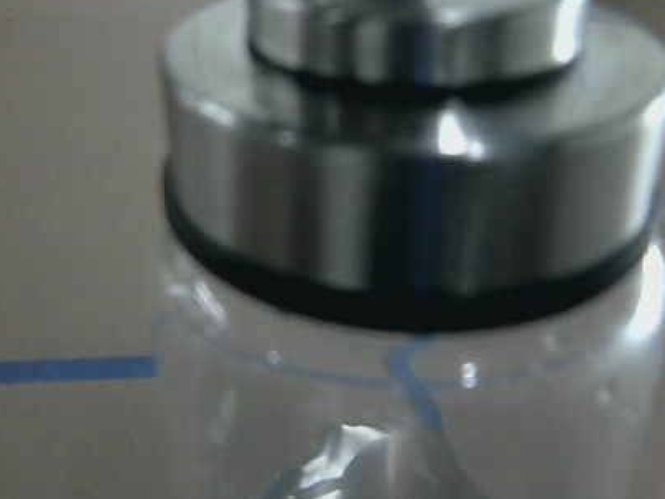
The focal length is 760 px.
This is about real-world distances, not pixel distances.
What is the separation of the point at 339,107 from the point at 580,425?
0.498ft

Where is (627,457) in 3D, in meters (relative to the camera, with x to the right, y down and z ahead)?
(0.095, 0.067, 0.254)

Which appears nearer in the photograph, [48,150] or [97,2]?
[48,150]

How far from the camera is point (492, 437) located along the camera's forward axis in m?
0.26

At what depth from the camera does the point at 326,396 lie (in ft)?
0.87

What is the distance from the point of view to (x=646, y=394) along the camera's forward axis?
275 millimetres

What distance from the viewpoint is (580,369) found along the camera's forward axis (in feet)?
0.94

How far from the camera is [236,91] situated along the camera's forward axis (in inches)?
13.04

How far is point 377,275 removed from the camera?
300 mm

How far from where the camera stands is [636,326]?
0.30 meters

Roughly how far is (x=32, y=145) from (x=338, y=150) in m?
0.18

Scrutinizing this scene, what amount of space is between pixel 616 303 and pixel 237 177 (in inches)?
6.31

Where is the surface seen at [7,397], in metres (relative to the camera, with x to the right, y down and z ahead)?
(-0.108, 0.049, 0.254)

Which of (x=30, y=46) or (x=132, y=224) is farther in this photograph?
(x=30, y=46)

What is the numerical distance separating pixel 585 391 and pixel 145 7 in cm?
40.8

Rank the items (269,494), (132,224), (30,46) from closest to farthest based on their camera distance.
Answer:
(269,494) → (132,224) → (30,46)

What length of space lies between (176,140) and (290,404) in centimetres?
14.7

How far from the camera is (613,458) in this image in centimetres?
25.4

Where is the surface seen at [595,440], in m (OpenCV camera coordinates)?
(0.087, 0.063, 0.260)

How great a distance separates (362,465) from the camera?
24.3 centimetres

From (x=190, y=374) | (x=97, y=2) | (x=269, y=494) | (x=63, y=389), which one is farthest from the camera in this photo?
(x=97, y=2)

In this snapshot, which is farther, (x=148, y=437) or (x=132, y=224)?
(x=132, y=224)

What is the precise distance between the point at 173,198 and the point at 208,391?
112 mm
